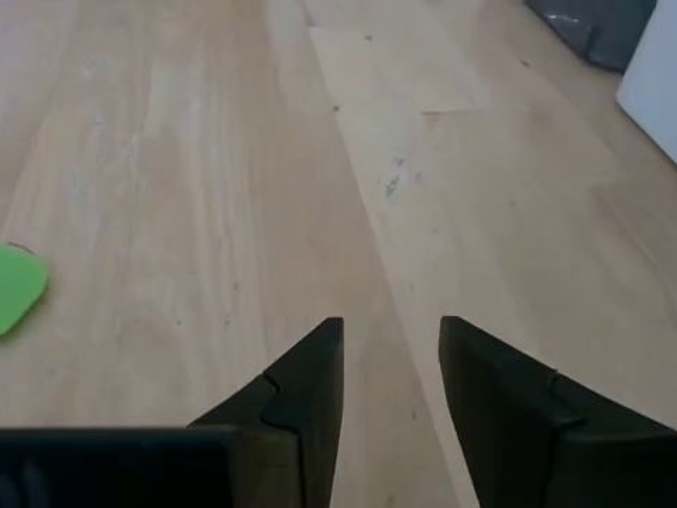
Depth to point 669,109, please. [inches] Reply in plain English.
The z-distance from the camera to point 669,109 is 9.0 inches.
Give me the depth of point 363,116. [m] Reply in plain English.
The distance between the lens and point 363,116 is 0.239 meters.
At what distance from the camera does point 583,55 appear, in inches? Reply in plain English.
Point 583,55 is at a depth of 11.6 inches.
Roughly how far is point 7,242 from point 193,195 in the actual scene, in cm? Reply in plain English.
The distance of point 7,242 from point 193,195 is about 6.8 centimeters.
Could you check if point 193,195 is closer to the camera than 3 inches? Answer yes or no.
no
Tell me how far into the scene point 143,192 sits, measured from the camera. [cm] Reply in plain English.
The distance from the camera to point 143,192 is 19.0 centimeters.
